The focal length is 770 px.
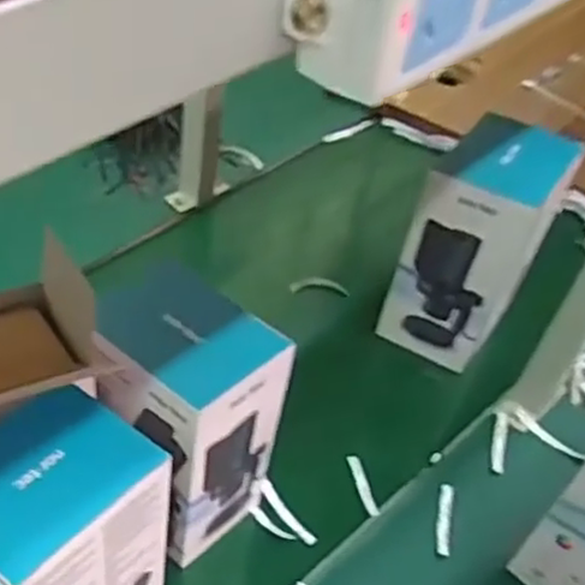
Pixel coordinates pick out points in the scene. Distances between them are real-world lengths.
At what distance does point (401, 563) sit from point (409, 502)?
0.073 metres

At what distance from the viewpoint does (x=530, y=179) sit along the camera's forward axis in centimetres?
87.7

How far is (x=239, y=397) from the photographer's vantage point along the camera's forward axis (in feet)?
2.021

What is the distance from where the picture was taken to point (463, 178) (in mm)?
882

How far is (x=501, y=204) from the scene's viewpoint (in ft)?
2.799

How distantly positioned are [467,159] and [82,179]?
572 millimetres

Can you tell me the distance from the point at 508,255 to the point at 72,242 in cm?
59.2

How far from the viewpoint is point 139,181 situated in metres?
1.201

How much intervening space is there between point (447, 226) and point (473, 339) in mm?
147

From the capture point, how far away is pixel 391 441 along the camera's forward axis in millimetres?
1046

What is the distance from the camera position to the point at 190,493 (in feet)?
2.106

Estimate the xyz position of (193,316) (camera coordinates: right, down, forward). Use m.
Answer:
(-0.152, 0.039, 1.178)

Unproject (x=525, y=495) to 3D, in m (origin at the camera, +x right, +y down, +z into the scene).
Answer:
(0.243, 0.219, 0.845)

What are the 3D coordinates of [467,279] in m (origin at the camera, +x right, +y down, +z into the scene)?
(0.187, -0.006, 0.921)

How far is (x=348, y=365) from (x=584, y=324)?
32.7 centimetres

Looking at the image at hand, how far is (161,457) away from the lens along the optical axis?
0.543 m

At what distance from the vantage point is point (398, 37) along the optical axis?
0.251m
